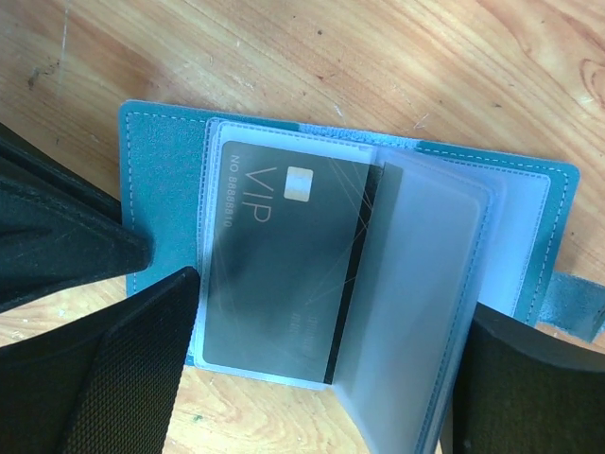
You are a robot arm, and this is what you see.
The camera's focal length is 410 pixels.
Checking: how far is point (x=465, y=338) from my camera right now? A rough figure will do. Roughly 0.09 meters.
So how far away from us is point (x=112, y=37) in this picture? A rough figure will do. Roughly 0.15 meters.
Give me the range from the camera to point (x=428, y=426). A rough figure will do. Roughly 0.10 meters.
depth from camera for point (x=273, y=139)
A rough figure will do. Roughly 0.13 meters.
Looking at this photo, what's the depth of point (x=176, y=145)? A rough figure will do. Roughly 0.14 meters.
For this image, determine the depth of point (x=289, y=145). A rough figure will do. Roughly 0.13 meters.
